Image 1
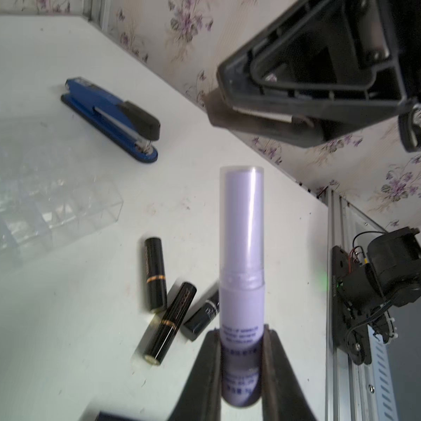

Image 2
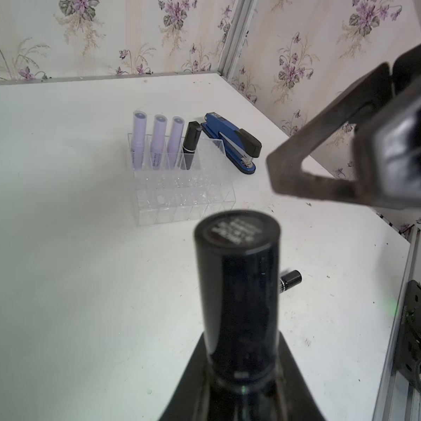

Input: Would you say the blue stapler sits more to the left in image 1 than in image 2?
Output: yes
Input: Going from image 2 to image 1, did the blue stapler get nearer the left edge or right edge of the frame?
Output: left edge
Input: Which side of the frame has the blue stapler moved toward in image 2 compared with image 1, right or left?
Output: right
